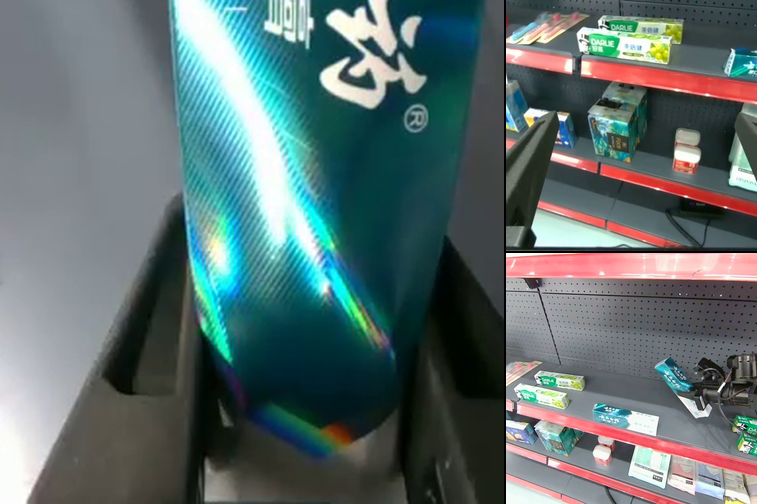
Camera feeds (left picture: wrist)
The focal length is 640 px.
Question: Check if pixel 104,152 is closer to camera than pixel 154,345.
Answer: No.

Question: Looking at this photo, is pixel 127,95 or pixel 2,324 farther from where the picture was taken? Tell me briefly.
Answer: Of pixel 127,95 and pixel 2,324, the camera is farther from pixel 127,95.

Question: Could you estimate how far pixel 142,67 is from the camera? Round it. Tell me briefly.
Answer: From where the picture was taken, pixel 142,67 is about 27 cm away.

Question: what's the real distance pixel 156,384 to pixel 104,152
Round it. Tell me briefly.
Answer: Taking depth into account, pixel 156,384 and pixel 104,152 are 17 cm apart.

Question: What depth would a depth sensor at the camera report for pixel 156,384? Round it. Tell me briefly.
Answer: The camera sees pixel 156,384 at a depth of 9 cm.

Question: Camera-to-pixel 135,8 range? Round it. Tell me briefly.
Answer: Looking through the camera, pixel 135,8 is about 28 cm away.

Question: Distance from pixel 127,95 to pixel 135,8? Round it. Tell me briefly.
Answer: Pixel 135,8 and pixel 127,95 are 5 cm apart.

